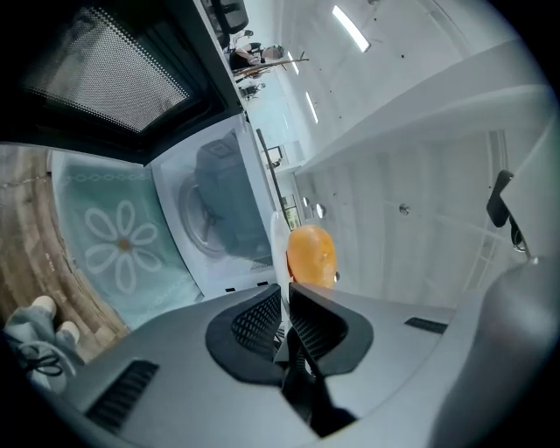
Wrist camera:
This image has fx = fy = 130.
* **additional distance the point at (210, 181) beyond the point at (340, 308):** 34.1 centimeters
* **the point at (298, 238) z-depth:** 15.0 centimeters
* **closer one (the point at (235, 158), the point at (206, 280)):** The point at (206, 280)
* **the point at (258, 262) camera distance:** 30.4 centimeters
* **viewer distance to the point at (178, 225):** 24.0 centimeters
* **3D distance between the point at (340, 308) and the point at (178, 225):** 31.0 centimeters
